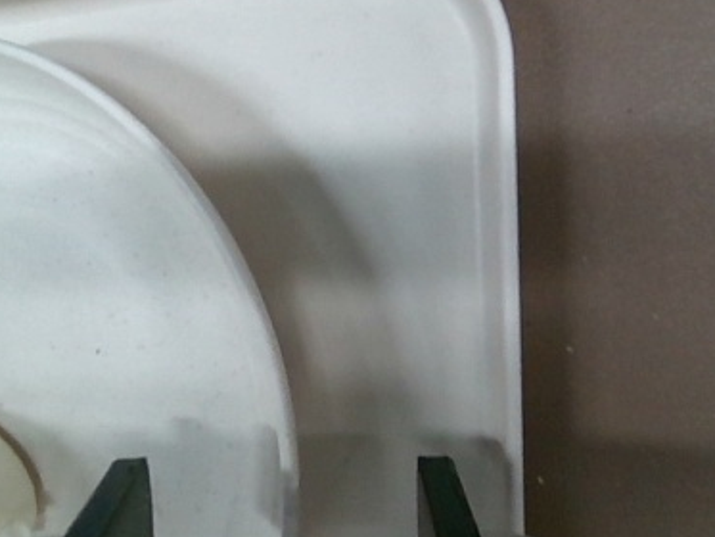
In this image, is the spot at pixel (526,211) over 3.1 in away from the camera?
Yes.
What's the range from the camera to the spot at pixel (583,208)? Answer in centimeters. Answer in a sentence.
In camera coordinates, the spot at pixel (583,208) has a depth of 15 cm.
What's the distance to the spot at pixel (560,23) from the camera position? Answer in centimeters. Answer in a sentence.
The spot at pixel (560,23) has a depth from the camera of 15 cm.
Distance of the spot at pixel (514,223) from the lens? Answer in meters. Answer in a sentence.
From the lens, the spot at pixel (514,223) is about 0.15 m away.
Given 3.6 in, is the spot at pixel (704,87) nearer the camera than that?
No.
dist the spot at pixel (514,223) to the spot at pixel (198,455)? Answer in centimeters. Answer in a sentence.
As the crow flies, the spot at pixel (514,223) to the spot at pixel (198,455) is 10 cm.
